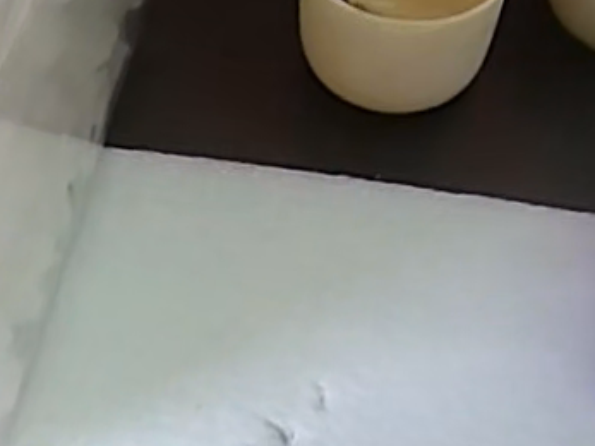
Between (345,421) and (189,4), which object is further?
(189,4)

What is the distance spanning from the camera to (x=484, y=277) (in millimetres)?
326

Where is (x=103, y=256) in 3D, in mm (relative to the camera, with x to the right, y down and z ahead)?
(-57, 10, 315)

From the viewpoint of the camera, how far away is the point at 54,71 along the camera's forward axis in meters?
0.247

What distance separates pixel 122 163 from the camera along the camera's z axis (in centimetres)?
33.4

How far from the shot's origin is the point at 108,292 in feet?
1.017

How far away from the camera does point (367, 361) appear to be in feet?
1.005

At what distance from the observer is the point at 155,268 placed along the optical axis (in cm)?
31.6

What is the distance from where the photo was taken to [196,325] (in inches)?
12.13

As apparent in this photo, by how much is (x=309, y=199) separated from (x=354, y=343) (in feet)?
0.170

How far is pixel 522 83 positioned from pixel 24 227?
0.682 ft

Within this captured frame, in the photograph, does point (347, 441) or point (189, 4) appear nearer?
point (347, 441)

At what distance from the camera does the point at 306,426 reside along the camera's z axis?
0.290m

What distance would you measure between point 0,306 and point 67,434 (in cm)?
5.5

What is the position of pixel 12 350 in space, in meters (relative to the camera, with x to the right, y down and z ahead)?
(-0.071, 0.032, 0.266)

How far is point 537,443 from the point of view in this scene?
289 millimetres

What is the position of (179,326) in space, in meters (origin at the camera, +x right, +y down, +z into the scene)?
(-0.034, 0.030, 0.307)

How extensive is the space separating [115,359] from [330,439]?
6.4cm

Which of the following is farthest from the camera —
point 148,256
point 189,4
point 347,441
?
point 189,4

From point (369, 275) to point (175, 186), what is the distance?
0.066 meters

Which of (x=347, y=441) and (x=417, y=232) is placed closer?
(x=347, y=441)

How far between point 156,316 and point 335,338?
0.171 ft

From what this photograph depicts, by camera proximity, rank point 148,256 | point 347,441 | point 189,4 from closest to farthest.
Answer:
point 347,441 → point 148,256 → point 189,4
